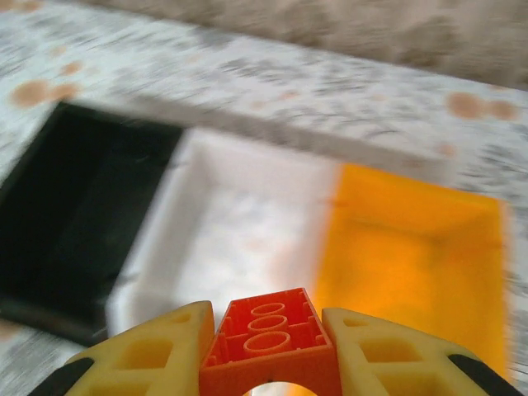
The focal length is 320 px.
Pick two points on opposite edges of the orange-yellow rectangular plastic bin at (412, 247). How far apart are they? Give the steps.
Real size ≈ 12.0 cm
Edge pixels: (324, 246), (506, 290)
Size in the image = √((506 − 324)² + (290 − 246)²) = 187 px
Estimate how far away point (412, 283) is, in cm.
27.9
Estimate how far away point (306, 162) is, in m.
0.244
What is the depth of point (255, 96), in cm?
36.7
